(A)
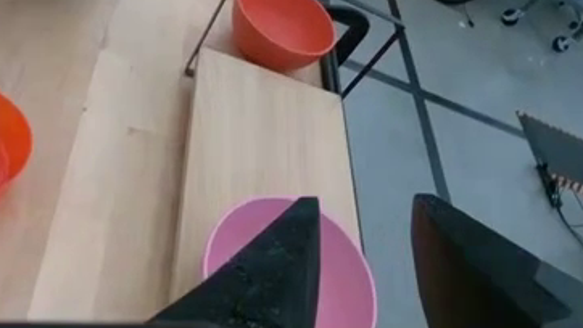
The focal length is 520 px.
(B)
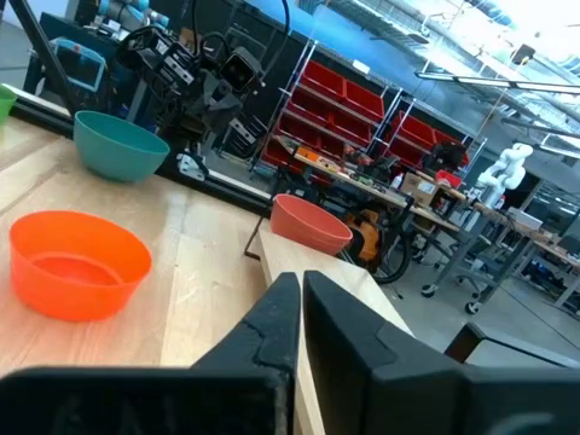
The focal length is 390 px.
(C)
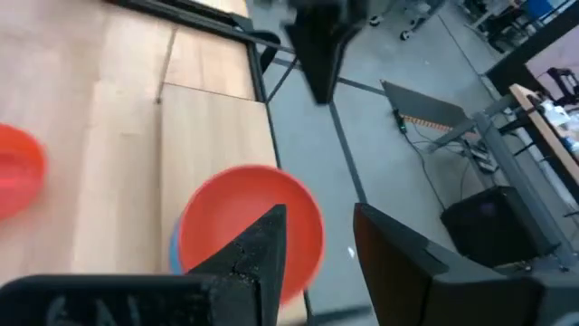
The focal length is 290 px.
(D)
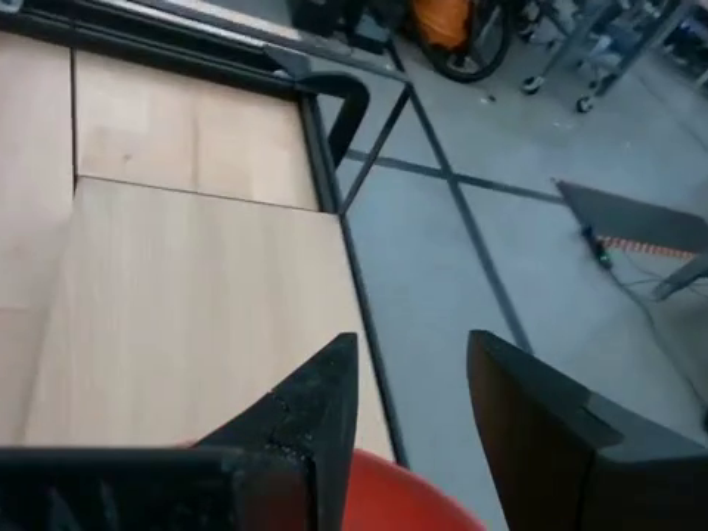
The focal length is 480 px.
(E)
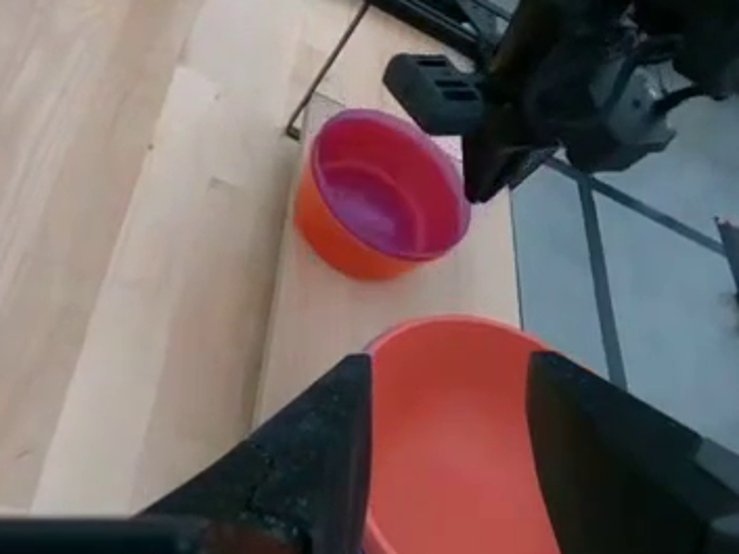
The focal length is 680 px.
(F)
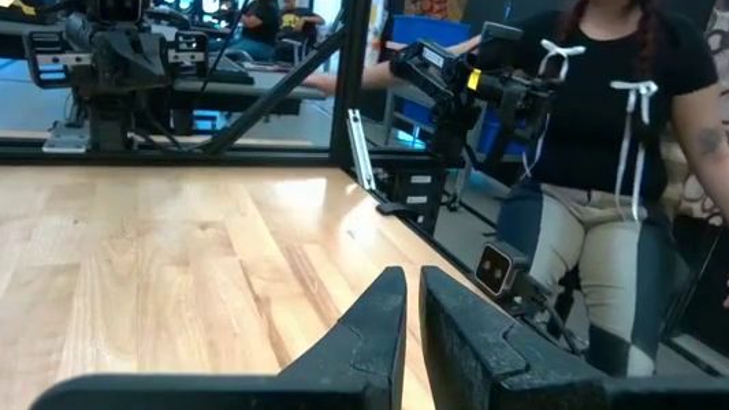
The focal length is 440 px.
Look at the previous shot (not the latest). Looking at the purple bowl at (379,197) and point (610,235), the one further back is point (610,235).
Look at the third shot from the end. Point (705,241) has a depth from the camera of 2915 millimetres.
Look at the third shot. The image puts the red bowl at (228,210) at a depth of 338 millimetres.
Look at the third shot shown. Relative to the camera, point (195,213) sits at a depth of 305 millimetres.
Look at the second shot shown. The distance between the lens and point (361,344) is 66 millimetres.
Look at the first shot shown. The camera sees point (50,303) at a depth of 427 millimetres.
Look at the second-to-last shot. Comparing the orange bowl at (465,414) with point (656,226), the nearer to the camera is the orange bowl at (465,414).
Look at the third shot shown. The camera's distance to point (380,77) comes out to 2874 millimetres.
